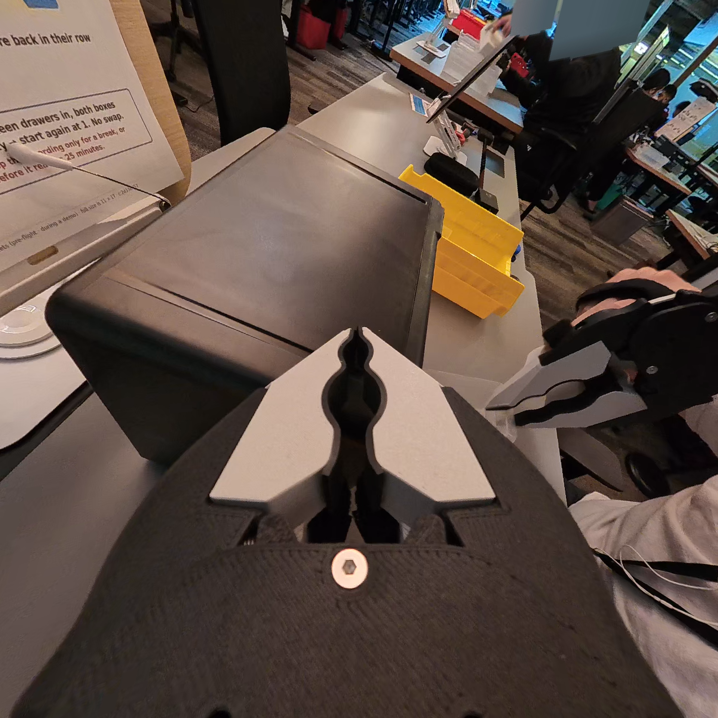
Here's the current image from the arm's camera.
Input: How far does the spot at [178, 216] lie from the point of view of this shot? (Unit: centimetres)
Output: 15.9 cm.
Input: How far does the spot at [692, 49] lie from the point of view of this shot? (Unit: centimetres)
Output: 450.3 cm.
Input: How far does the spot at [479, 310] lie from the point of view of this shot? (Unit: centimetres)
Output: 57.4 cm.
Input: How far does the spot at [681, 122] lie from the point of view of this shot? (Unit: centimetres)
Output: 359.0 cm.
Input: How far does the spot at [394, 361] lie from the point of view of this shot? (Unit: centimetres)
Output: 10.8 cm.
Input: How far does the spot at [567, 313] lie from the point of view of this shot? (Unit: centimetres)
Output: 228.9 cm.
